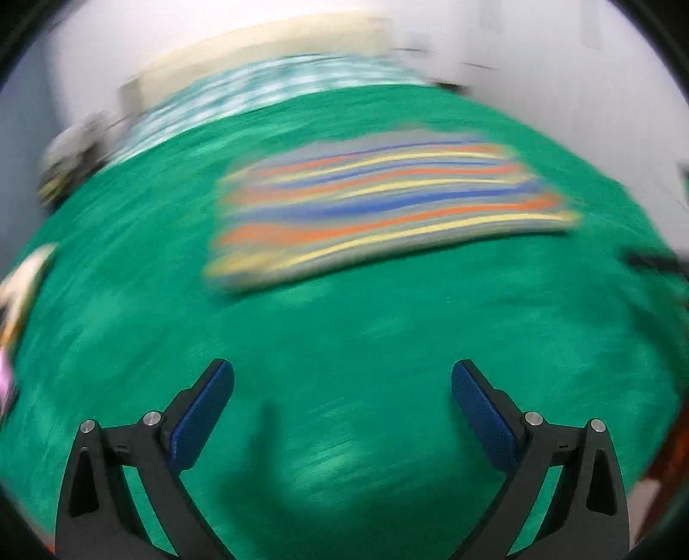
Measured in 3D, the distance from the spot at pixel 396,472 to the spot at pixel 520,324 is twelve centimetres.
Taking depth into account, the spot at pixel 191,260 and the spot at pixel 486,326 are twenty-five centimetres apart.
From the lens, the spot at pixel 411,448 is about eleven centimetres away.
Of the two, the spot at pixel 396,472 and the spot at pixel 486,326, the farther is the spot at pixel 486,326.
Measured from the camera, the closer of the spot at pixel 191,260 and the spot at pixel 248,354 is the spot at pixel 248,354.
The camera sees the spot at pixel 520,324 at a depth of fifteen centimetres.
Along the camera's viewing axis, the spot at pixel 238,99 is ninety-three centimetres out.
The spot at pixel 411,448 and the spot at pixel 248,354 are eleven centimetres apart.
